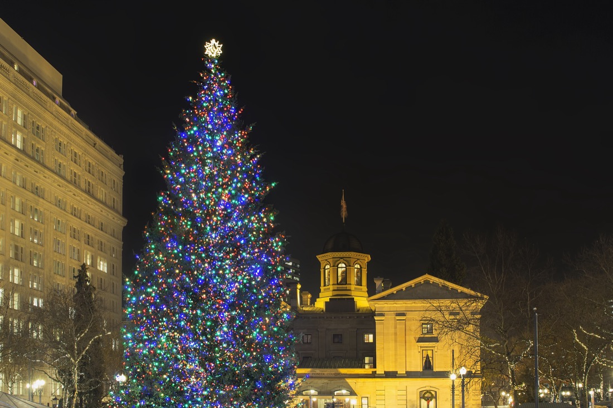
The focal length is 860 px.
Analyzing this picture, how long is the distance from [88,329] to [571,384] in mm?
42974

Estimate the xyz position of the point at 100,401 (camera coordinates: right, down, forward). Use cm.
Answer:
(-1856, 1778, 7769)

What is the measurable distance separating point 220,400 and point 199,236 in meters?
6.24

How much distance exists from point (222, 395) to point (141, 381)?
3.09 metres

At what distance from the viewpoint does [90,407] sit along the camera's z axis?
7269cm

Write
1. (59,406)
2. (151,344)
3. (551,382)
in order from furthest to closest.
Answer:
(551,382), (59,406), (151,344)

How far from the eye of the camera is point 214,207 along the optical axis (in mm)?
33438

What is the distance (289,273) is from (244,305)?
515 cm

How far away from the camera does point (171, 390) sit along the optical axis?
3197 cm

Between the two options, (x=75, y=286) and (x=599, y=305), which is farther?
(x=75, y=286)

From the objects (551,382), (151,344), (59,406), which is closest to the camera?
(151,344)

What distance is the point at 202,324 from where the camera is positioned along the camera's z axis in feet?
106

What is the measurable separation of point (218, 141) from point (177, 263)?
5068mm

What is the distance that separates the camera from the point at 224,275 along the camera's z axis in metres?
32.9

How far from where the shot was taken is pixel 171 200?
1339 inches

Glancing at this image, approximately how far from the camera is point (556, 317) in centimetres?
7219

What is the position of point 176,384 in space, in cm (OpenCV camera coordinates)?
(-482, 674, 3206)

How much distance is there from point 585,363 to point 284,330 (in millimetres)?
44083

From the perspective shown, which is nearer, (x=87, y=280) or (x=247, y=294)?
(x=247, y=294)

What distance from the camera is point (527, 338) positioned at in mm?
70562

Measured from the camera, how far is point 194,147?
33938mm

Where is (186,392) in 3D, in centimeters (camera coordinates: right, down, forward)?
(-445, 703, 3206)

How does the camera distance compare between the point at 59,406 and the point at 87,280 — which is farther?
the point at 87,280
